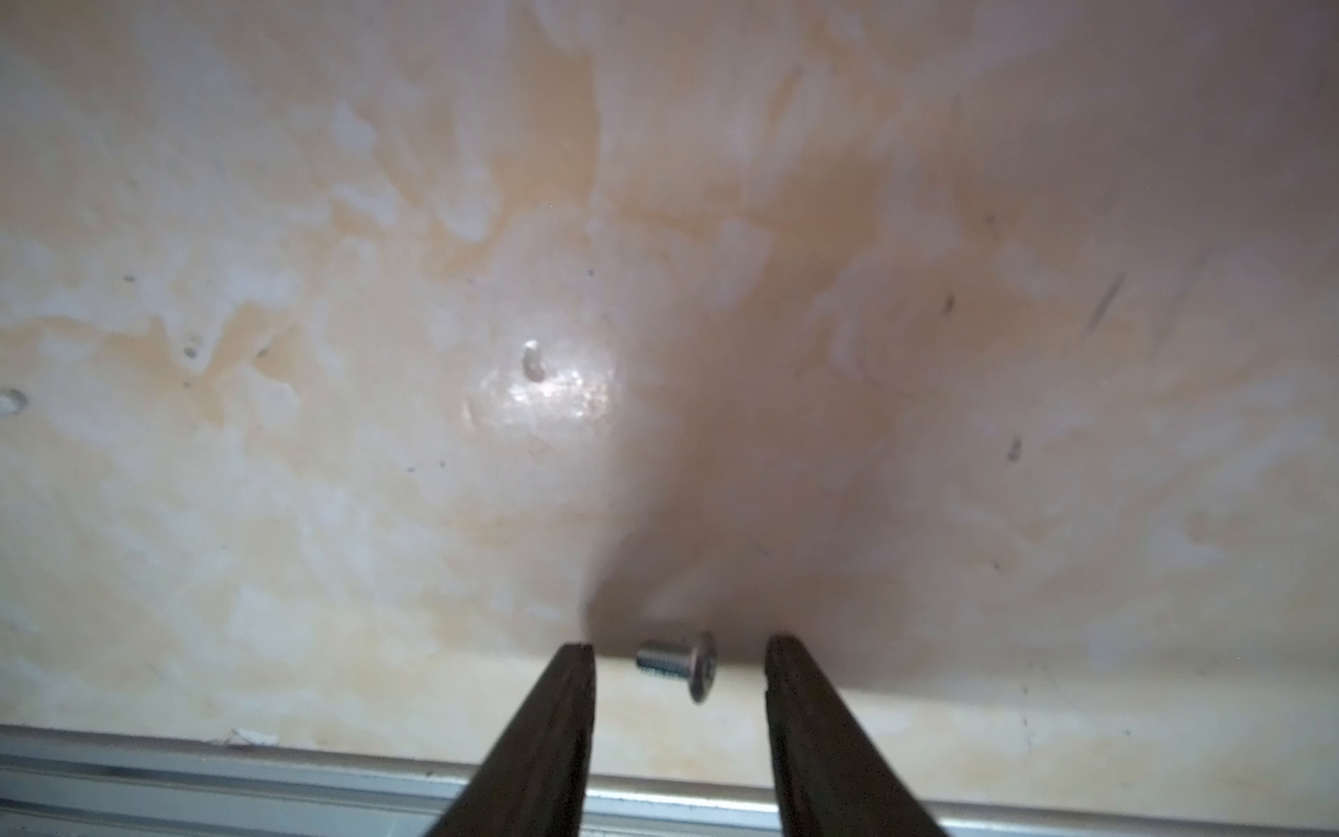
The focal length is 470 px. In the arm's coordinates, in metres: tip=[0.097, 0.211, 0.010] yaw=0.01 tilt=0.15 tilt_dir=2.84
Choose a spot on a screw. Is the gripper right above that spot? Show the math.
Screw: at (685, 660)
Spot straight below the gripper: (676, 669)
Error right in the picture ≈ 0.002 m
Error up in the picture ≈ 0.002 m
Picture right, in the arm's axes = (cos(yaw), sin(yaw)) = (cos(0.01), sin(0.01)) = (1.000, 0.010)
Picture up, in the arm's axes = (-sin(yaw), cos(yaw)) = (-0.010, 1.000)
Move = error right * picture right + error up * picture up = 0.002 * (1.000, 0.010) + 0.002 * (-0.010, 1.000) = (0.002, 0.002) m
New position = tip + move = (0.097, 0.211) + (0.002, 0.002) = (0.099, 0.213) m
Length of the move = sqrt(0.002^2 + 0.002^2) = 0.003 m
Lined up (within 0.02 m)? 0.003 < 0.02, so yes
